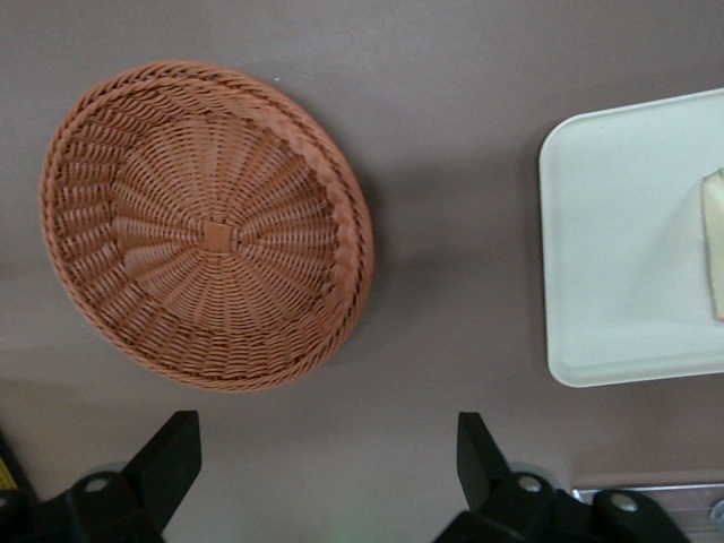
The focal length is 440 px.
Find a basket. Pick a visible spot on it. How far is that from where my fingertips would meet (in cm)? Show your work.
Where the fingertips would meet: at (332, 418), depth ≈ 16.3 cm
Basket: at (207, 229), depth ≈ 41.1 cm
Forward = object depth - fingertip depth = 41.1 - 16.3 = 24.8 cm
Right of the fingertips ≈ -13.6 cm
Down from the fingertips ≈ -9.8 cm
Distance = √(forward² + right² + down²) = √(24.8² + (-13.6)² + (-9.8)²) = 29.9 cm
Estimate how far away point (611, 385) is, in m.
0.453
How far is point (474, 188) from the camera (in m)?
0.390
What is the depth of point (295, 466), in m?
0.533
